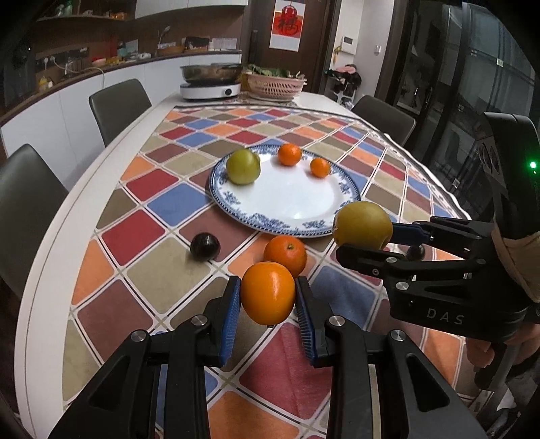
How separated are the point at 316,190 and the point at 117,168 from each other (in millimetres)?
353

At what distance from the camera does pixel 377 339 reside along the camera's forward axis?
6.7cm

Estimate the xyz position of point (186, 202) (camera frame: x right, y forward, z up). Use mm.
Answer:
(-105, 253, 35)

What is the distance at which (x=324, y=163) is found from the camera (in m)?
0.308

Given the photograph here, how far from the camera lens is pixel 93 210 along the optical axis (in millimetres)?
224

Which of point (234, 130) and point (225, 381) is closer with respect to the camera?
point (225, 381)

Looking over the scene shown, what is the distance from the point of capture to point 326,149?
0.414 meters

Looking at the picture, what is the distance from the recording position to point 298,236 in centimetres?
21.5

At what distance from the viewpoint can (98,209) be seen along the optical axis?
0.226m

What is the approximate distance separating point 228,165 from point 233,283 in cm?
19.4

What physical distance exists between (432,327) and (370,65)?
2322 mm

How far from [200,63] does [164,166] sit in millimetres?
1722

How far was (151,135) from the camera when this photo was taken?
1.322 ft

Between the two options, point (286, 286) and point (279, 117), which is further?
point (279, 117)

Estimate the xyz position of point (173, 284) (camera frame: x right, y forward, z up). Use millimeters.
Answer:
(-89, 176, -51)

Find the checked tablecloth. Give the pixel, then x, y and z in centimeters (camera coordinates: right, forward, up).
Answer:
(158,270), at (-10.8, 18.3, -4.0)

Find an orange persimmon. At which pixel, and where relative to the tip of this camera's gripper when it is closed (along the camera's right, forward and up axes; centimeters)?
(268, 292), offset (0.0, -2.9, 0.3)

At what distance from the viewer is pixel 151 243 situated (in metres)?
0.203

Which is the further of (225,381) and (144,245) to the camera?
(144,245)
